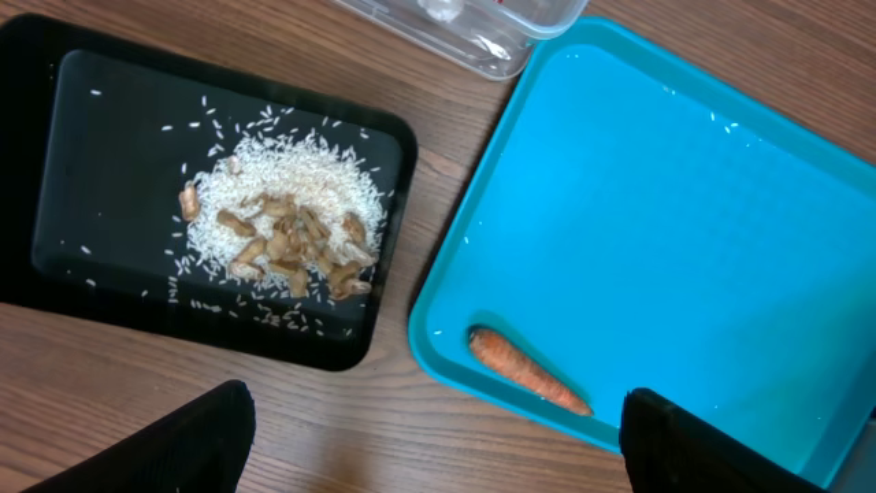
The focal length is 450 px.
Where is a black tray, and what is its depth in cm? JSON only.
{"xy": [92, 159], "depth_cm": 32.0}
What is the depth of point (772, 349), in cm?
39.2
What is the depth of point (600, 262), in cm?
36.6
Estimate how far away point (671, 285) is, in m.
0.374
